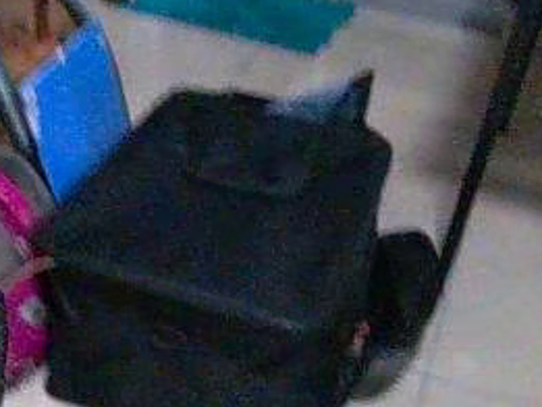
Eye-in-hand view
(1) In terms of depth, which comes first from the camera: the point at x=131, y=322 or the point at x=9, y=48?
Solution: The point at x=131, y=322.
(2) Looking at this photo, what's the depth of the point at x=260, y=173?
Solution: 112.4 centimetres.
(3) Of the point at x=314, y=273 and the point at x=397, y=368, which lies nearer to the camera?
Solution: The point at x=314, y=273.
